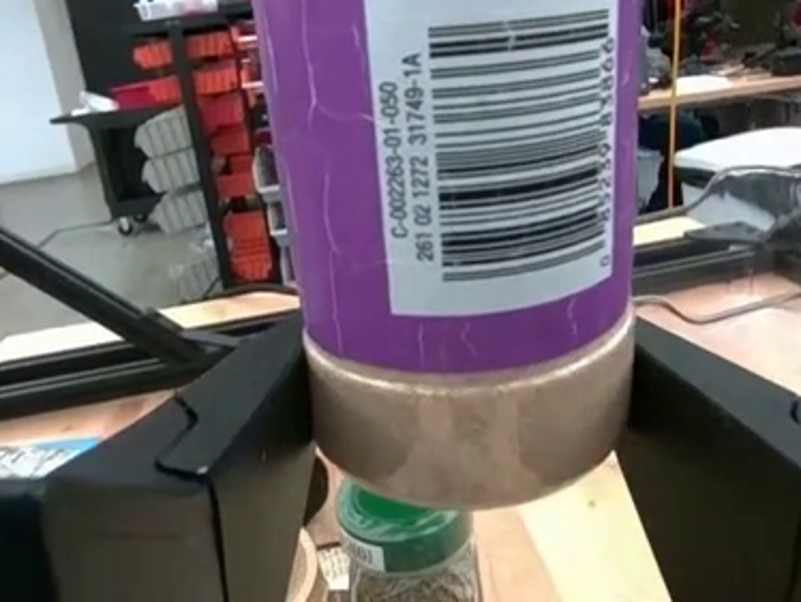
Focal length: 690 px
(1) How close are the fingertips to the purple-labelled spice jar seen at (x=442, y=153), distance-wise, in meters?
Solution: Right now, the purple-labelled spice jar seen at (x=442, y=153) is 0.046 m from the gripper tips.
